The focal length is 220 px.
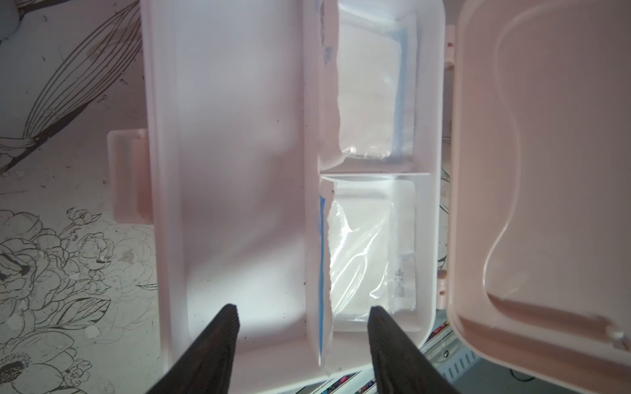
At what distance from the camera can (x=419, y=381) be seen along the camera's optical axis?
6.1 cm

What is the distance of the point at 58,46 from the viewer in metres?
0.18

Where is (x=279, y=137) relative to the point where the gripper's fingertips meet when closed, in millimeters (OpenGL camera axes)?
(-14, 78, -23)

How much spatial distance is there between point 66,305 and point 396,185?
29.6 centimetres

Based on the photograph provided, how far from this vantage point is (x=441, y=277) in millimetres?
146

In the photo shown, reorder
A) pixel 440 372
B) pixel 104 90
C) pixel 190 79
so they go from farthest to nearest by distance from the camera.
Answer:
pixel 440 372 → pixel 104 90 → pixel 190 79

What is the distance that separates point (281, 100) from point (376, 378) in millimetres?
123

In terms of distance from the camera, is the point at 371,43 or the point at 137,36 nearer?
the point at 371,43

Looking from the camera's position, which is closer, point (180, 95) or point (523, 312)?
point (180, 95)

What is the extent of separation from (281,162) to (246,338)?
0.09m

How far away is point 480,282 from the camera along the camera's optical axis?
14.4cm

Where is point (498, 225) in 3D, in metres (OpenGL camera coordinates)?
(0.119, -0.018, -0.134)

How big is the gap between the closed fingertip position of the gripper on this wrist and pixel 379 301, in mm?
75

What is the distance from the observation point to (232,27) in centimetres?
11.5

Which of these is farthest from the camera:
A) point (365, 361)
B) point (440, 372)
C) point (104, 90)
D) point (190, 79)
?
point (440, 372)

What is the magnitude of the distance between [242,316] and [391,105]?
5.46 inches

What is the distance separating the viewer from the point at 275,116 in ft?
0.38

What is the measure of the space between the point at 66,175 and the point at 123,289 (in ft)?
0.35

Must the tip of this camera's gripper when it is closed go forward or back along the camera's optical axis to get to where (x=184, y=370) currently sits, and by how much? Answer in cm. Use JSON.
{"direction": "back", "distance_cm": 3.8}

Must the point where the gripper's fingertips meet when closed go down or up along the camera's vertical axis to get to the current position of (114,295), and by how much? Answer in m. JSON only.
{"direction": "down", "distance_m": 0.040}

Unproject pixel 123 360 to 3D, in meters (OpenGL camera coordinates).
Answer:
(-0.175, -0.152, -0.213)

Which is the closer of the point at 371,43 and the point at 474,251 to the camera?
the point at 371,43

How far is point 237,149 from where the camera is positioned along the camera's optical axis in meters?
0.11

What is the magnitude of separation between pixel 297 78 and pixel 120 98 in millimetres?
186

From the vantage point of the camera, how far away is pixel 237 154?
0.374 feet

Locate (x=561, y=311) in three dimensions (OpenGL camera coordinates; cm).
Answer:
(14.8, -6.3, -12.7)

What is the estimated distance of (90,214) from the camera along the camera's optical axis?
199 millimetres
